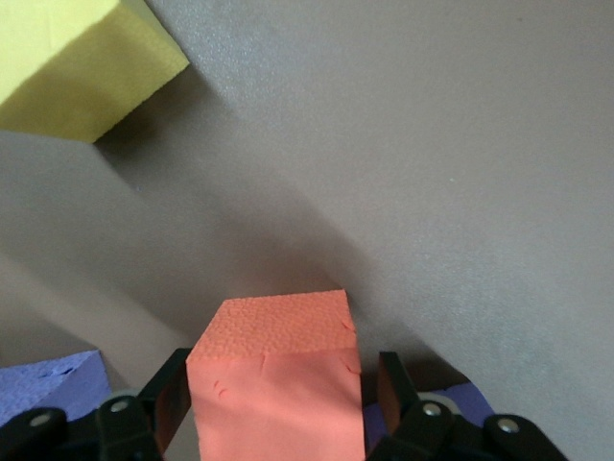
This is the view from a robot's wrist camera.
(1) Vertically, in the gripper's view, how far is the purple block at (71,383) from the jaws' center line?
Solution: 0.6 centimeters down.
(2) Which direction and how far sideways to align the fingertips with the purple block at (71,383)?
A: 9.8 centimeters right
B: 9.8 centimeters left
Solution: B
